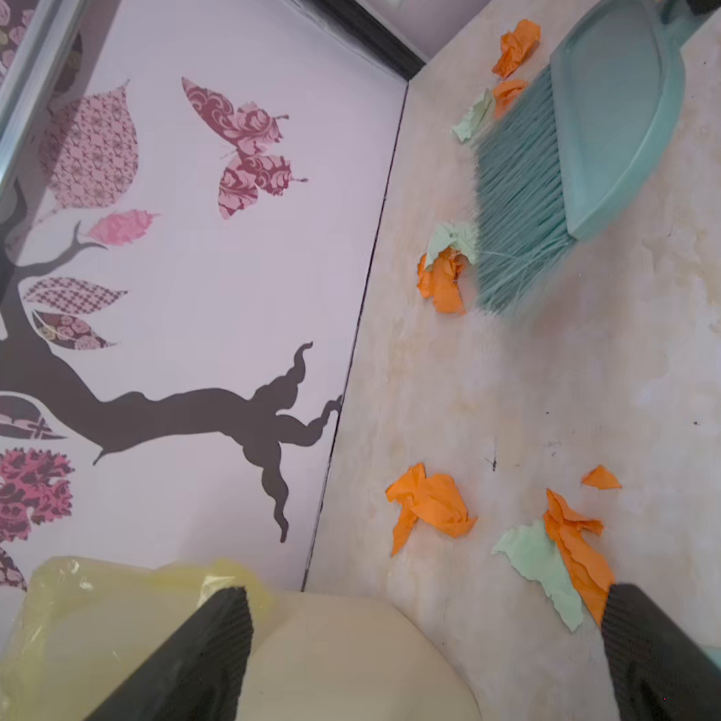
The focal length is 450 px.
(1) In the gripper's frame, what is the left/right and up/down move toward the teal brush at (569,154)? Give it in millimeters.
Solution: Move the gripper 65 millimeters to the right and 73 millimeters up.
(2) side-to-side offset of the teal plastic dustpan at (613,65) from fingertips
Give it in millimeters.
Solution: Roughly 82 millimeters to the right.
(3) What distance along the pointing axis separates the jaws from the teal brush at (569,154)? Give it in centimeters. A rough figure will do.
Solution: 14 centimeters ahead.
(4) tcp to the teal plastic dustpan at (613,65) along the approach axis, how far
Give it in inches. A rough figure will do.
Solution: Around 6 inches forward.
